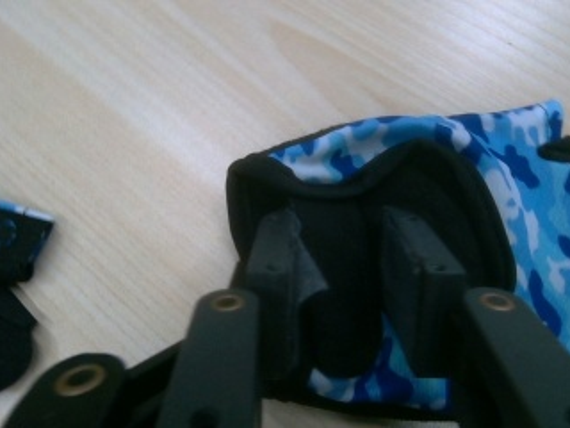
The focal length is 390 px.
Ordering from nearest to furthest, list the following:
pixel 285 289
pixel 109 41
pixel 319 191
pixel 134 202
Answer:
pixel 285 289, pixel 319 191, pixel 134 202, pixel 109 41

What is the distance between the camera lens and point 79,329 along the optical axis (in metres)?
0.111

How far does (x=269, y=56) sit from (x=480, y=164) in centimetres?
8.4

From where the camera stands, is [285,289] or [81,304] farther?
[81,304]

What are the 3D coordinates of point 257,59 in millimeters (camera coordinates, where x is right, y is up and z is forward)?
(-10, 57, 144)

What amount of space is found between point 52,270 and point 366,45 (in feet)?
0.432

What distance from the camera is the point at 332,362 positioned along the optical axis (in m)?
0.088

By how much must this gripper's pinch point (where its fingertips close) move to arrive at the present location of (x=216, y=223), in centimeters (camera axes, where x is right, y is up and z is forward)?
(-3.5, 0.6, 1.0)

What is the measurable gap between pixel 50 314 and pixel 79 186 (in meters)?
0.041

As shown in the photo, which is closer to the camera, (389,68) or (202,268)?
(202,268)

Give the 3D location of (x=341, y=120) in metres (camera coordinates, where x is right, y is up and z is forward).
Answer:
(0.020, 0.033, 0.134)

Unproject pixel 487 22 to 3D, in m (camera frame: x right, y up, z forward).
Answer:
(0.079, 0.075, 0.148)

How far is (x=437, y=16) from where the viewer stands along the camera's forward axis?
0.149 m

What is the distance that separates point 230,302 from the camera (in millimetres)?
71

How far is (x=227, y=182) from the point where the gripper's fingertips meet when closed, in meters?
0.036

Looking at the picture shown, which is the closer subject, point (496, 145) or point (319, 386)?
point (319, 386)

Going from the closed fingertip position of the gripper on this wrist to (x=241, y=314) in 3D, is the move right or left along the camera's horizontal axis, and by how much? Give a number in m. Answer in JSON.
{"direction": "left", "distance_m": 0.021}

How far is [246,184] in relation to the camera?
100 millimetres

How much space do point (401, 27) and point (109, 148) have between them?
117 mm

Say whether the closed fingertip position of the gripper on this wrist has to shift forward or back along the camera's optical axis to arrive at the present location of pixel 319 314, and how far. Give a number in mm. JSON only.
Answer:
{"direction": "back", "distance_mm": 21}

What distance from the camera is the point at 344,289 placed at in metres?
0.094

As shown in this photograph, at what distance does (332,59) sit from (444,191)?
7.4 centimetres

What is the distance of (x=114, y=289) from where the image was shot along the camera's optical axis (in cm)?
11.5

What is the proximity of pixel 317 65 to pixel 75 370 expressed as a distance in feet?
0.402

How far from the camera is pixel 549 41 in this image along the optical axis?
0.471 ft

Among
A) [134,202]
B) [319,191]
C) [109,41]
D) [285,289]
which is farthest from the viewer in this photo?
[109,41]

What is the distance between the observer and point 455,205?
0.097 m
